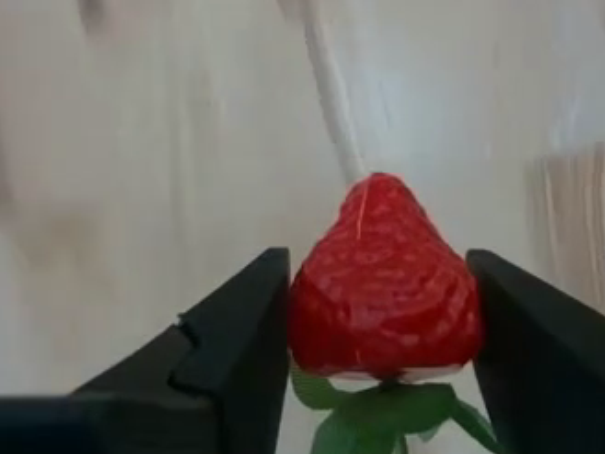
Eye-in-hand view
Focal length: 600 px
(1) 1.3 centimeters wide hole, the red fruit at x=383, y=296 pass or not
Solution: no
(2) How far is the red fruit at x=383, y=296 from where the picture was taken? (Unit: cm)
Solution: around 8.8 centimeters
